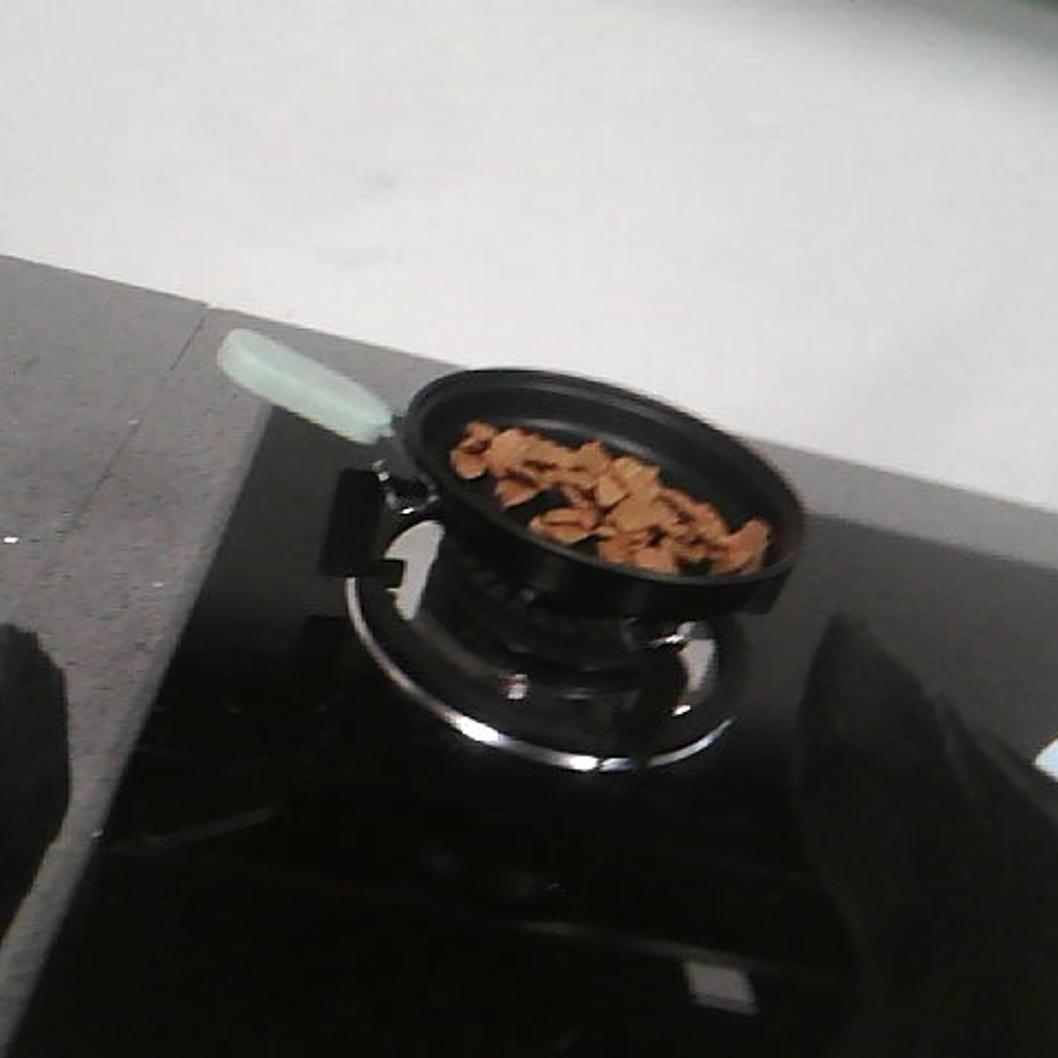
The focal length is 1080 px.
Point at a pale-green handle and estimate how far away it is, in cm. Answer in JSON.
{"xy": [283, 375], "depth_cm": 35.8}
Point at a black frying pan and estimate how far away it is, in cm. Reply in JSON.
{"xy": [699, 461], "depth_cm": 49.9}
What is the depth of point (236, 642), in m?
0.418
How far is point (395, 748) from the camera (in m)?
0.388
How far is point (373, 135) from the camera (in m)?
0.638
